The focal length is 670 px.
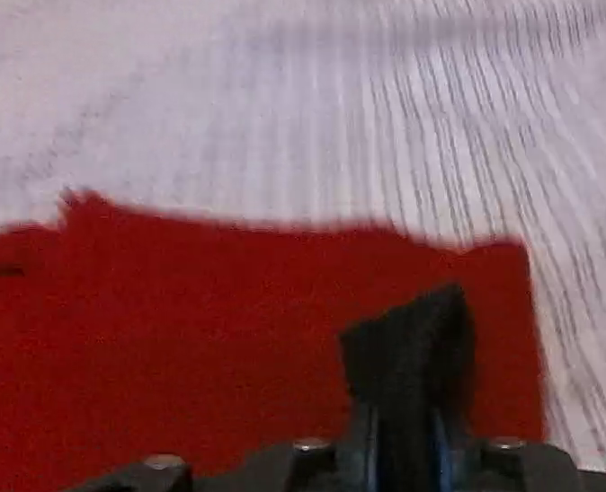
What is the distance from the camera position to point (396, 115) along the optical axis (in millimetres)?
306

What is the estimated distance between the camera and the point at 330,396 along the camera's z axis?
7.25 inches

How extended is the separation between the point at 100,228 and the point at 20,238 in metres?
0.04

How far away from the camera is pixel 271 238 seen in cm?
24.4

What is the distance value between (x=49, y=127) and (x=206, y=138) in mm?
101

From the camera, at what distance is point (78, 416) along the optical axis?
0.19 meters

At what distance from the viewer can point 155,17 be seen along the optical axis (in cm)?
42.9

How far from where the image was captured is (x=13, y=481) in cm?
17.5

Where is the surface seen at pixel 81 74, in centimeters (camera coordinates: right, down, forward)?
(-13.7, -10.3, 38.4)

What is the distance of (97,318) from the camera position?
0.22 meters

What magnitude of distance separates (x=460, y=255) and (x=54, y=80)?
0.29 m

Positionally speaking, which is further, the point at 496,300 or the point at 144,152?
the point at 144,152

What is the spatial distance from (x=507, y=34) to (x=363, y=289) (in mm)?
217

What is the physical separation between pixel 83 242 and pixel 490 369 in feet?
0.53

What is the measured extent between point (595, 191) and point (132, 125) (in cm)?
22.2

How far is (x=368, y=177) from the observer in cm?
27.4

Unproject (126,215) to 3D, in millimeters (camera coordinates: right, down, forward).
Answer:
(-72, -13, 264)

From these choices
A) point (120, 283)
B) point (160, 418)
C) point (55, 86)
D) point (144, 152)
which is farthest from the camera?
point (55, 86)

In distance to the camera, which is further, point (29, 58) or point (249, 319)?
point (29, 58)

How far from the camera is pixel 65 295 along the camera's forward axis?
0.23 m

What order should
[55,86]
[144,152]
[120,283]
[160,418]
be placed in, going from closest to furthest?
[160,418]
[120,283]
[144,152]
[55,86]

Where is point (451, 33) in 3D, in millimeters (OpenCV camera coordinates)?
(82, -121, 360)

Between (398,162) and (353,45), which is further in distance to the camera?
(353,45)
